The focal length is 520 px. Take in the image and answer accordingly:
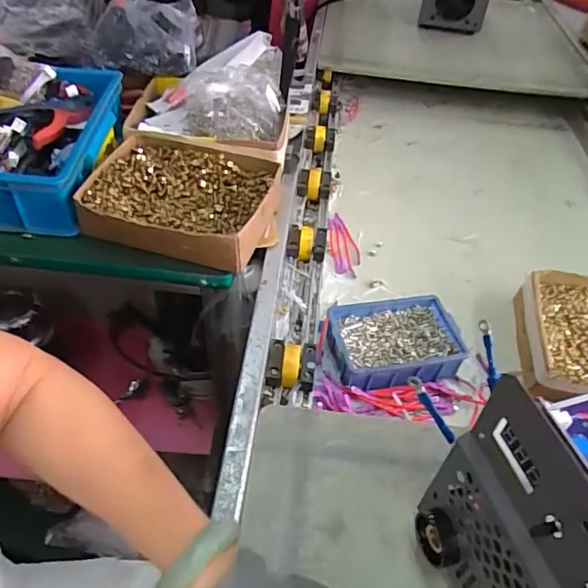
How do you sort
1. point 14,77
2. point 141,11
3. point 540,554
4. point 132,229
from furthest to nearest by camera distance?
point 141,11
point 14,77
point 132,229
point 540,554

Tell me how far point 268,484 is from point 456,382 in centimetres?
28.4

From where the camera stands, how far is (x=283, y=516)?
0.412 meters

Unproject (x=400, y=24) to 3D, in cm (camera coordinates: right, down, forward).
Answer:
(25.2, -63.7, 122.6)

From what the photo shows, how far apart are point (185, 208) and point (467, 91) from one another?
755mm

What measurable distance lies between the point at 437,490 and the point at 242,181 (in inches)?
17.51

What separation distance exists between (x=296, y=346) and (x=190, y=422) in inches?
16.19

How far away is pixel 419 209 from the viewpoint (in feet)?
2.800

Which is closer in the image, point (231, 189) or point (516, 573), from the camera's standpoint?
point (516, 573)

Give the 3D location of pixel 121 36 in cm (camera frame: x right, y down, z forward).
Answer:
(-28.3, -42.3, 85.4)

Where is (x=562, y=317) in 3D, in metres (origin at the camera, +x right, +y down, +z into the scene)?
(0.339, 0.030, 0.658)

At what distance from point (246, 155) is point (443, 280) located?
1.079ft

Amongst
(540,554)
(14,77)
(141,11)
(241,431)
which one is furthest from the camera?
(141,11)

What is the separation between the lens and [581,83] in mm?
1083

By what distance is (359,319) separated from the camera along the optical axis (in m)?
0.624

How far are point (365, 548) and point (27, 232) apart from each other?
51.6 cm

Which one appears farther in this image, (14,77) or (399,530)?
(14,77)

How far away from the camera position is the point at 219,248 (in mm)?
573

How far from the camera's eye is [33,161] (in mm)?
644

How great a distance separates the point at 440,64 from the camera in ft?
3.558

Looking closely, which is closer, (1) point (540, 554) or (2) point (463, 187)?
(1) point (540, 554)

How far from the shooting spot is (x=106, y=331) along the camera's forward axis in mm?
892

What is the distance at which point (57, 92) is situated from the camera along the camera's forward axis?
0.730m
